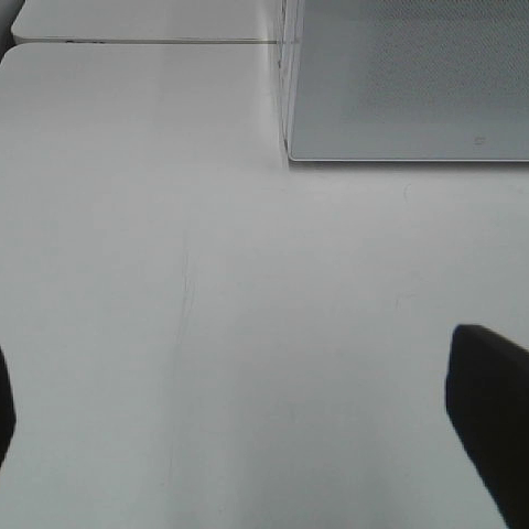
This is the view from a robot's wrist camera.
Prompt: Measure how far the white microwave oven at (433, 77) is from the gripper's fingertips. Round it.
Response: 0.41 m

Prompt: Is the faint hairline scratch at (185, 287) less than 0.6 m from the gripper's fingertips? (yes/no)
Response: yes

